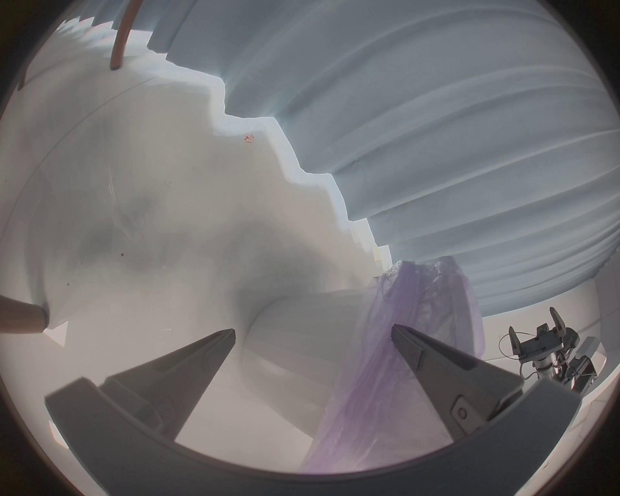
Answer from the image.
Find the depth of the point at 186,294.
About 174 mm
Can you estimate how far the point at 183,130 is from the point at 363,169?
About 423 mm
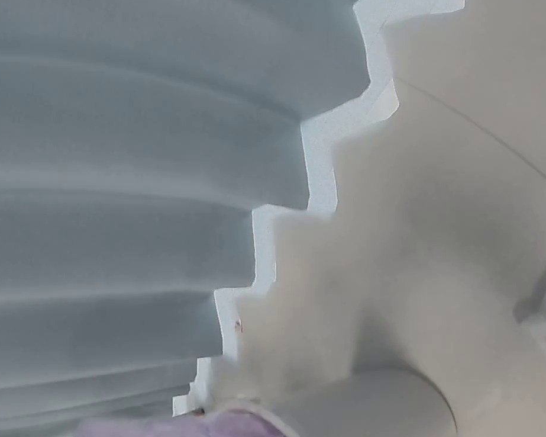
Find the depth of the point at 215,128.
About 390 mm
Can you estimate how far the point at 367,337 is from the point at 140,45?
About 454 mm
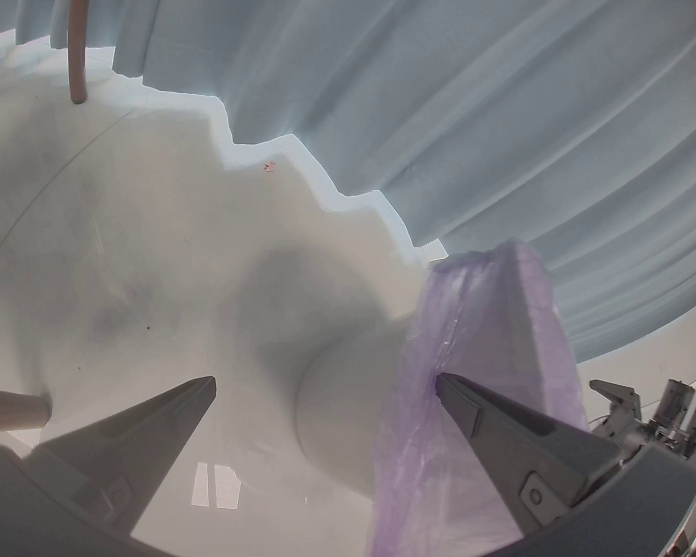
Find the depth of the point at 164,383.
About 175 mm
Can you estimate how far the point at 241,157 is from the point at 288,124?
About 104 mm
